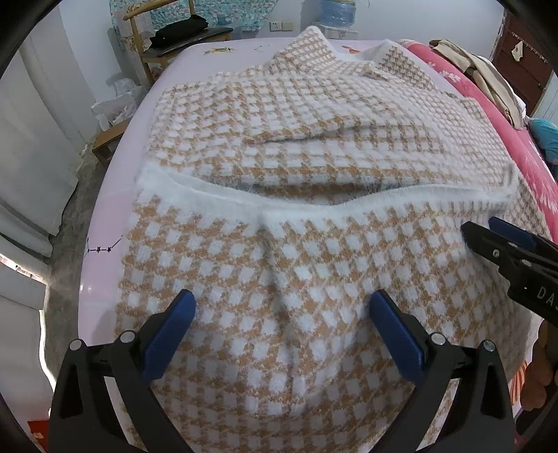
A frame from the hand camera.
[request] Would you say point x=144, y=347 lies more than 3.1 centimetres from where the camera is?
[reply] yep
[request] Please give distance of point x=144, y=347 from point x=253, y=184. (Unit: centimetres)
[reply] Estimated: 9.8 centimetres.
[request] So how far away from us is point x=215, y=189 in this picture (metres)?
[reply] 0.115 metres, roughly.
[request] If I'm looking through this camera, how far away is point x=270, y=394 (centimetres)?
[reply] The depth is 8.2 centimetres.
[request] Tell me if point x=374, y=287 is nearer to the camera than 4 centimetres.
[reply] nope
